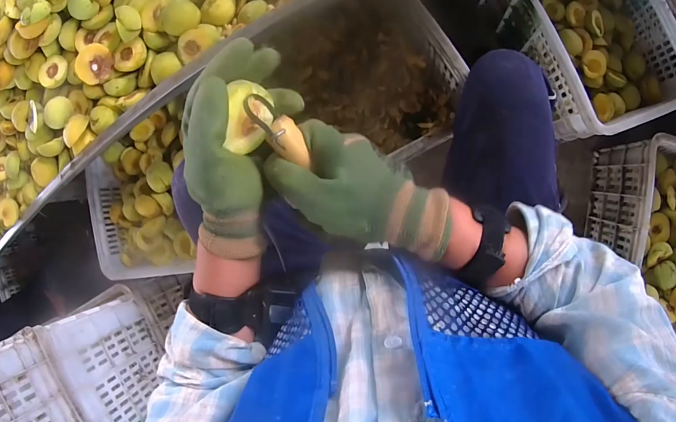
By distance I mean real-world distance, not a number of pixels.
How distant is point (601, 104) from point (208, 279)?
728mm

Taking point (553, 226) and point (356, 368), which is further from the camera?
point (553, 226)

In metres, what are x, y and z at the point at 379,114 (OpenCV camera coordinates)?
(0.085, -0.197, 0.708)

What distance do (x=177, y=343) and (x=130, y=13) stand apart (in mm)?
455

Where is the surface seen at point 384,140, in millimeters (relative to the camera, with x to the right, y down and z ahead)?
(93, -142, 709)

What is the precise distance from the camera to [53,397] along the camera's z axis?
0.390 metres

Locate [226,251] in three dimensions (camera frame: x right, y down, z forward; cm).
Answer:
(-8.9, 3.1, 27.4)

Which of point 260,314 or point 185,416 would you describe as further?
point 260,314

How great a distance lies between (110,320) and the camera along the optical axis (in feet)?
1.878

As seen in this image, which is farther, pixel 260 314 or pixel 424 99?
pixel 424 99

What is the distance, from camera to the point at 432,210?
0.803 ft

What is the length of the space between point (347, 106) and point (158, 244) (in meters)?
0.485

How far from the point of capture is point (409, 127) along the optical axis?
0.712 m

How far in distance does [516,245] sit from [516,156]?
0.481ft

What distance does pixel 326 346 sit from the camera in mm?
220

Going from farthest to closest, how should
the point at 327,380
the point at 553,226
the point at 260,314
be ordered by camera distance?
the point at 260,314
the point at 553,226
the point at 327,380

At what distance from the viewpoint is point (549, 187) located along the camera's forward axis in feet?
1.187

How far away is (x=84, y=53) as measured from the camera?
397 millimetres

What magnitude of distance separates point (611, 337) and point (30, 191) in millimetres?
893

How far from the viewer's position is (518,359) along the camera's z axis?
18.1 centimetres

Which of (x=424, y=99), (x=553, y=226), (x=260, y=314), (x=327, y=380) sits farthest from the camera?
(x=424, y=99)

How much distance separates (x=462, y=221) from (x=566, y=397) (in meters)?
0.142

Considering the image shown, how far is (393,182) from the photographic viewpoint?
0.820 feet
